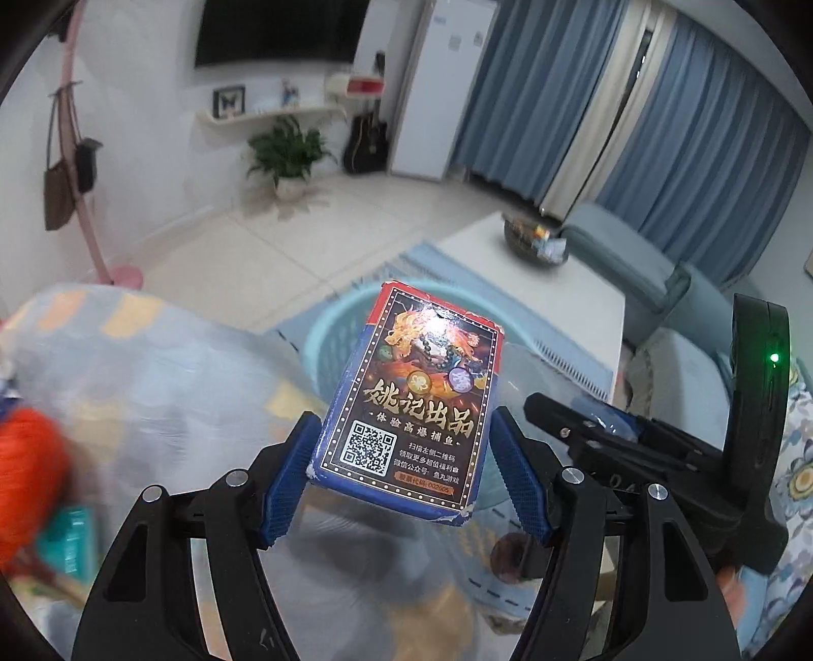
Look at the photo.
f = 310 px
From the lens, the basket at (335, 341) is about 32 cm away.
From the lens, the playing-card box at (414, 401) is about 11 cm away.
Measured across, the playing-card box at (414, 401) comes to 5 cm.
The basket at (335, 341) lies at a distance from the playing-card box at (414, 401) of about 22 cm.
